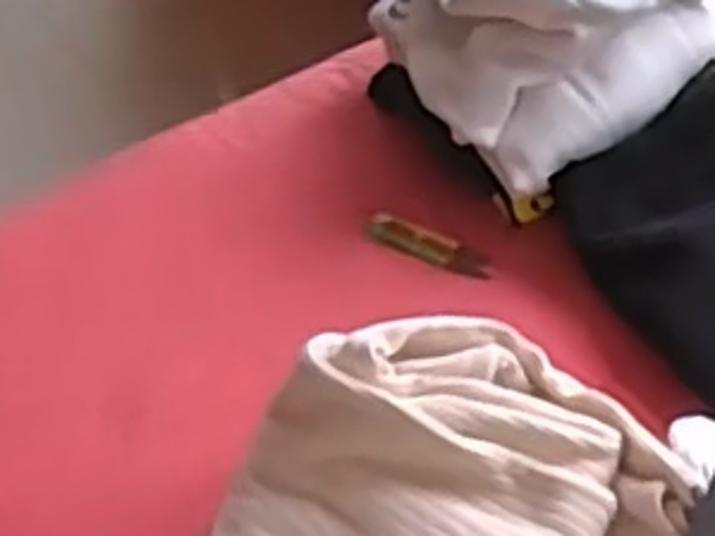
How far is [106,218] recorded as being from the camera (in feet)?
4.140

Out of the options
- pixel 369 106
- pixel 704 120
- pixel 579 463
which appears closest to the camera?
pixel 579 463

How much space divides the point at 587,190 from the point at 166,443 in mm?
372

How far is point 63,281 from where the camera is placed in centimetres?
122.2

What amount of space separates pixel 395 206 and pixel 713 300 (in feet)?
1.042

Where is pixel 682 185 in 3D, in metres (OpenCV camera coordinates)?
(0.259, -0.064, 1.080)

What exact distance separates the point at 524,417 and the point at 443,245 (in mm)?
304

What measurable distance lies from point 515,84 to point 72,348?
41.1 cm

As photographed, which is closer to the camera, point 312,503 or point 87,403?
point 312,503

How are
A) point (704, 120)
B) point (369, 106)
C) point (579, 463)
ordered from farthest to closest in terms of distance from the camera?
1. point (369, 106)
2. point (704, 120)
3. point (579, 463)

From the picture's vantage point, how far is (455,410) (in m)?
0.884

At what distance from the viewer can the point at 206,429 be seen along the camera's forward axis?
3.604 ft

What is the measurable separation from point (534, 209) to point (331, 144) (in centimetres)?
22.1

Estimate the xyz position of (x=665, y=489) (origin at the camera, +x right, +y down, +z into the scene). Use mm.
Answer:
(191, 138, 851)

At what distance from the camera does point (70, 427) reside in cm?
111.3

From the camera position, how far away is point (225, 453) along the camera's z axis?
1081 mm

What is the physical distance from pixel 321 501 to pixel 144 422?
263 mm

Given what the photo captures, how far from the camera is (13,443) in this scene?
110.1 centimetres

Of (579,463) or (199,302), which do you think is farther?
(199,302)

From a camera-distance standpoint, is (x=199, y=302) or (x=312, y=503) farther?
(x=199, y=302)

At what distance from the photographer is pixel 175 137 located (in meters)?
1.291

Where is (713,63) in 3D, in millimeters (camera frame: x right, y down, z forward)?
(293, -168, 1104)

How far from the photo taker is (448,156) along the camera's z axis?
3.993ft
